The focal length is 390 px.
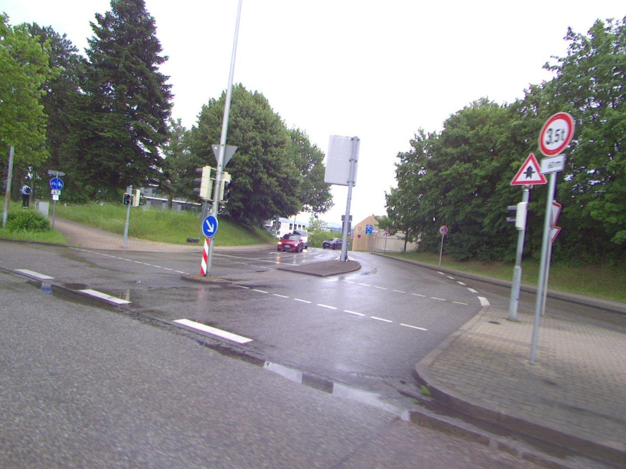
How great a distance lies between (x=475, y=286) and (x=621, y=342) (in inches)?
414

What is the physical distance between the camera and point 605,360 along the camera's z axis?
20.6 feet

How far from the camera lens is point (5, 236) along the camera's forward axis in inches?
709

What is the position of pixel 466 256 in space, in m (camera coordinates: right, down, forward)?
(12.80, 1.75, 31.91)

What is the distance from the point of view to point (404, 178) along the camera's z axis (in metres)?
41.7

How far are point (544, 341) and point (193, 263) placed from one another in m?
13.4

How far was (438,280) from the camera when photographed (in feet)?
62.8

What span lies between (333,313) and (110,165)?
30.6 meters

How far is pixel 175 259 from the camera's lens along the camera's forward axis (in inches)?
694

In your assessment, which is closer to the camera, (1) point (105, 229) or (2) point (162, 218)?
(1) point (105, 229)

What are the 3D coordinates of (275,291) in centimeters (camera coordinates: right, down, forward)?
(-102, 150, 1046)

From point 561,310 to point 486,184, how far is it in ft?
56.6

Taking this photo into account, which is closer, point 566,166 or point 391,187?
point 566,166

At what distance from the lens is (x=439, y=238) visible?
37.9 meters

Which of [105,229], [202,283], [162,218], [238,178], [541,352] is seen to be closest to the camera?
[541,352]

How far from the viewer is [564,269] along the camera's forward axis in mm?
24563

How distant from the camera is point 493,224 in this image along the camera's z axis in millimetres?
27998

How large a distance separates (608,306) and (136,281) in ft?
57.8

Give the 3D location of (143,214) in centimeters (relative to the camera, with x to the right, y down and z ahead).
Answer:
(-1261, -140, 2890)

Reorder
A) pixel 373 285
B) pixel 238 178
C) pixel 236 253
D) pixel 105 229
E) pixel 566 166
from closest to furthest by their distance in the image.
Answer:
1. pixel 566 166
2. pixel 373 285
3. pixel 236 253
4. pixel 105 229
5. pixel 238 178

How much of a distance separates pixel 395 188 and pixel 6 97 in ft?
129

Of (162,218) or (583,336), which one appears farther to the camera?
(162,218)

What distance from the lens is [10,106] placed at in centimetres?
2338
